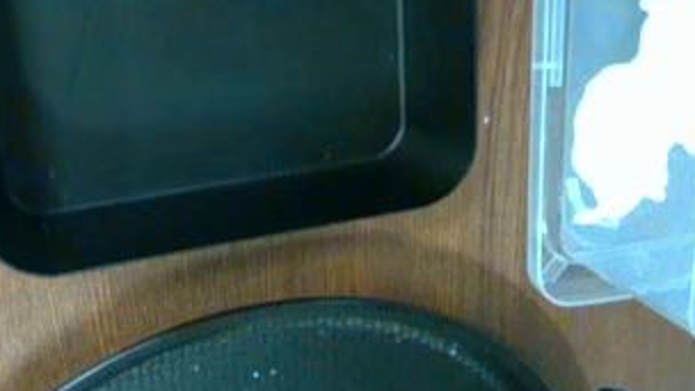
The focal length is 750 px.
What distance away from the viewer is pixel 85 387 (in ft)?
0.981

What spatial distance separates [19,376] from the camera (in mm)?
293

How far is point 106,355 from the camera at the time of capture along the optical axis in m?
0.307

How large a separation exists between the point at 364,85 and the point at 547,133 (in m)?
0.097

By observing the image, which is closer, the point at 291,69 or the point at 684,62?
the point at 291,69

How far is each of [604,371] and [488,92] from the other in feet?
0.578

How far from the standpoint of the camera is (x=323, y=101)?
1.025 ft

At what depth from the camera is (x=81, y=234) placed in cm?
27.3

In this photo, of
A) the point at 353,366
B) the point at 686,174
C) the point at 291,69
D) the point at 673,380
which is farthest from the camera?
the point at 673,380

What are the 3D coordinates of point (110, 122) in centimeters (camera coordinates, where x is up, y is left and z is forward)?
(2.8, 9.2, 27.8)

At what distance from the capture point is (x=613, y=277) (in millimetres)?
386

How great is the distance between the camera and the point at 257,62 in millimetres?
296

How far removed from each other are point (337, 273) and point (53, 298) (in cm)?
12.5

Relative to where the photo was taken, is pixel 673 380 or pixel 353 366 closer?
pixel 353 366

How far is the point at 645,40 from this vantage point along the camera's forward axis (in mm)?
354

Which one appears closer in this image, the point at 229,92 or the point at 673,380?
the point at 229,92

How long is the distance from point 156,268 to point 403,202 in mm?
106

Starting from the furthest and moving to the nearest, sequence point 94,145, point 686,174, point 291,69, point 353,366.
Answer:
point 686,174 → point 353,366 → point 291,69 → point 94,145

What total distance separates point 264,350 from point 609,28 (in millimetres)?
212

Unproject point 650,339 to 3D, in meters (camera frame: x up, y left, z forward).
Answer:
(-0.077, -0.160, 0.431)

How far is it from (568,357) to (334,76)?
0.204 metres

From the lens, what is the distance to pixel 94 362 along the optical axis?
30.6 cm

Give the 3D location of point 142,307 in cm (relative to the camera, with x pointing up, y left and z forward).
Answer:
(-4.7, 8.7, 30.7)
